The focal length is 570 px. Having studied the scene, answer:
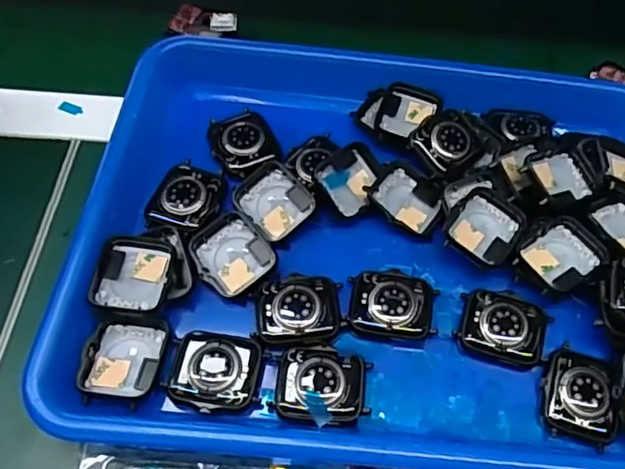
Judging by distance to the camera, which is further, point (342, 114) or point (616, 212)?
point (342, 114)

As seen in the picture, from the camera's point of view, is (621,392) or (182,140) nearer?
(621,392)

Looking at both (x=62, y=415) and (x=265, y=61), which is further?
(x=265, y=61)

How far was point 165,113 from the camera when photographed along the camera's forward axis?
36.4 cm

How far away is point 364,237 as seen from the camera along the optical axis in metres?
0.32

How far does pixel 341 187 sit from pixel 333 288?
0.208 feet

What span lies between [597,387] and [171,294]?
216 mm

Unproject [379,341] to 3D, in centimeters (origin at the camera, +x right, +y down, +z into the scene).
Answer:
(3.5, 5.5, 29.0)

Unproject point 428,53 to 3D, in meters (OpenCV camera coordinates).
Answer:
(0.253, -0.393, 1.228)

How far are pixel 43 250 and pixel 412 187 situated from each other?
0.22 m

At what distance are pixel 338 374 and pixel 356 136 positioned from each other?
153 mm

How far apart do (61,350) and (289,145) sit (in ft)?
0.56

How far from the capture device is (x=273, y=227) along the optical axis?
32.6cm

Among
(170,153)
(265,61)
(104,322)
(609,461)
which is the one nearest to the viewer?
(609,461)

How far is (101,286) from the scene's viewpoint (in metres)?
0.29

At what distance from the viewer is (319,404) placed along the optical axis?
10.52 inches

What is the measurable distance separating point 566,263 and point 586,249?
0.61 inches

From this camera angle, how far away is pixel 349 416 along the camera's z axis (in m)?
0.27

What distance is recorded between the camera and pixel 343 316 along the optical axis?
0.966 feet

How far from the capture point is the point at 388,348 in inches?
11.44

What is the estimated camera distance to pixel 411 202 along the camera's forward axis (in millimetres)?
333

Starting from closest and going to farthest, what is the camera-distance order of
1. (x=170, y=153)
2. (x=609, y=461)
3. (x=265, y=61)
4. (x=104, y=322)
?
(x=609, y=461), (x=104, y=322), (x=170, y=153), (x=265, y=61)

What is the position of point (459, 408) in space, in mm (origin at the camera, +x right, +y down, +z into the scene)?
(73, 86, 277)
